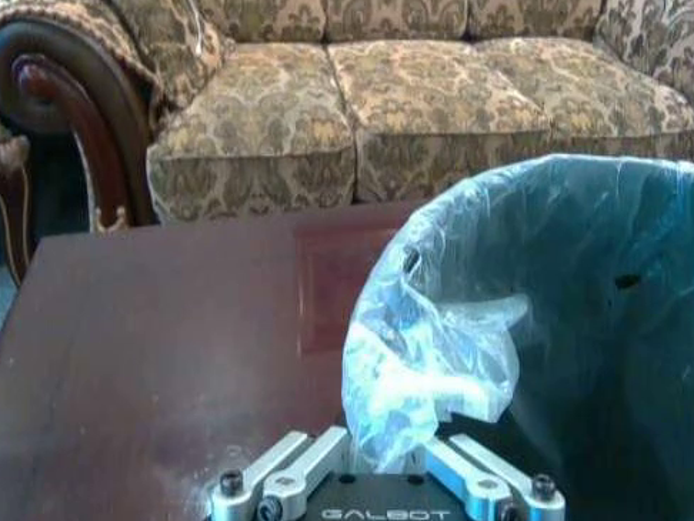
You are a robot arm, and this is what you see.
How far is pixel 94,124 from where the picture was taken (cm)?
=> 108.8 centimetres.
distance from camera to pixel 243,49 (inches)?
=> 58.5 inches.
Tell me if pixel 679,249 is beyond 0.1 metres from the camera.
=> Yes.
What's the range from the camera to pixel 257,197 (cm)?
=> 118.7 centimetres.
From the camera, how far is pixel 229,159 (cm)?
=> 114.1 centimetres.
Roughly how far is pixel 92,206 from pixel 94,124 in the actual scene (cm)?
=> 17.3 centimetres.
